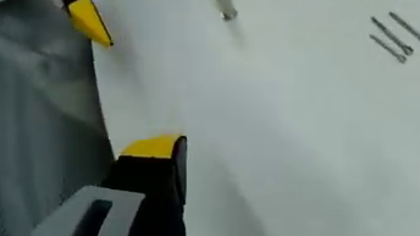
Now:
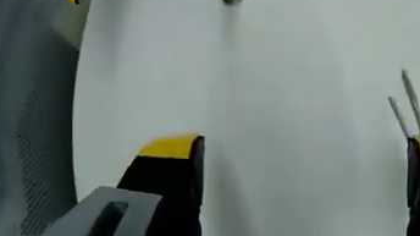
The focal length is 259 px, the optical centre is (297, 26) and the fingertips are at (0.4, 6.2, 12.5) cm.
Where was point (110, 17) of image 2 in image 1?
[123, 61]
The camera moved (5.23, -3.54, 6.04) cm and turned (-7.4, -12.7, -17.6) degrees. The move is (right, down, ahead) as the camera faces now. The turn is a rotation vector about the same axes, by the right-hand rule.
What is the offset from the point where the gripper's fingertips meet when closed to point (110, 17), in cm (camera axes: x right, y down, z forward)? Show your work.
Same point in image 1: (123, 61)
Lens distortion: significant, but it mostly cancels in the depth
With the camera's turn undone = (123, 61) rotated by (7.4, 12.7, 17.6) degrees = (198, -14)
Parallax in x = 198 − 110 = 88 px
Pixels from centre = 198 − 297 = -99 px
Depth = (focal length × move right − pixels from centre × move ahead) ÷ parallax = (259 × 5.23 − (-99) × 6.04) ÷ 88 = (1354.57 − (-597.96)) ÷ 88 = 1952.53 ÷ 88 = 22.2 cm
Right of the camera ≈ -19.8 cm
Down from the camera ≈ -0.9 cm
From the fingertips = (right, down, depth) − fingertips = (-19.8, -0.9, 22.2) − (0.4, 6.2, 12.5) = (-20.2, -7.1, 9.7) cm
Is that point where the fingertips would close? no
